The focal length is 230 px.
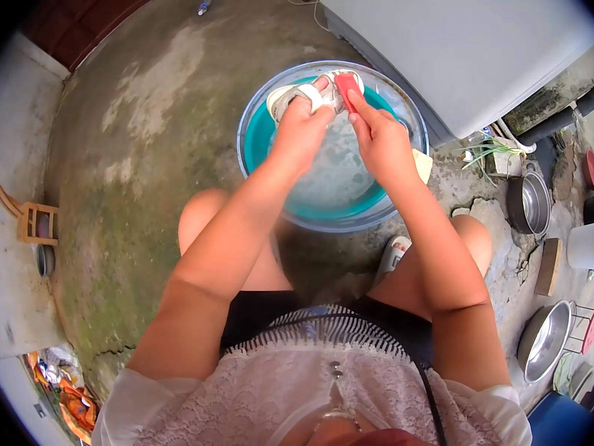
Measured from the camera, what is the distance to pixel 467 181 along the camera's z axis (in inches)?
29.64

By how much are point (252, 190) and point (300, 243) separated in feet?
1.728

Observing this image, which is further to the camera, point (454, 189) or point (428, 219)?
point (454, 189)

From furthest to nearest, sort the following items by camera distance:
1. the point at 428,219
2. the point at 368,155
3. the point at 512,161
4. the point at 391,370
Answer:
the point at 512,161 → the point at 368,155 → the point at 428,219 → the point at 391,370

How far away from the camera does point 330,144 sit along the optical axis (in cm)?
53.4

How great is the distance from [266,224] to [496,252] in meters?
1.026

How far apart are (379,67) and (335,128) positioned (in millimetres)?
456

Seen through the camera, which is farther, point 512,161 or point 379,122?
point 512,161

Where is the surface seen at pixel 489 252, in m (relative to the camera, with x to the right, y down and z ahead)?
(0.344, 0.054, 0.299)

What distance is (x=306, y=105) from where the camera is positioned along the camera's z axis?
283 mm

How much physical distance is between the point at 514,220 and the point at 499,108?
1.785 feet

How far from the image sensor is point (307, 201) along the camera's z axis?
1.763 ft

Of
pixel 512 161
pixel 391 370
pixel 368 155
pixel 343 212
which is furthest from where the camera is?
pixel 512 161

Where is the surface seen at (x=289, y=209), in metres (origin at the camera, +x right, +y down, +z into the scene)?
(-0.019, -0.031, 0.545)

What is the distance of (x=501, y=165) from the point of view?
0.679 metres

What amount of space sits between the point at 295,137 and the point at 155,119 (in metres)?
1.070

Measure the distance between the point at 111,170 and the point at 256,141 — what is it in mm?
1059

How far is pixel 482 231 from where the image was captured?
0.299 metres

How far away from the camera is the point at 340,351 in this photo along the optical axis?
235 millimetres

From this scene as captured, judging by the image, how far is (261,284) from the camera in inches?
15.67

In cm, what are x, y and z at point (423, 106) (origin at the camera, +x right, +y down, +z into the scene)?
(43.1, -40.1, 62.3)

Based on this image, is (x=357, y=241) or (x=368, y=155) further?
(x=357, y=241)

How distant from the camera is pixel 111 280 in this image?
0.870m
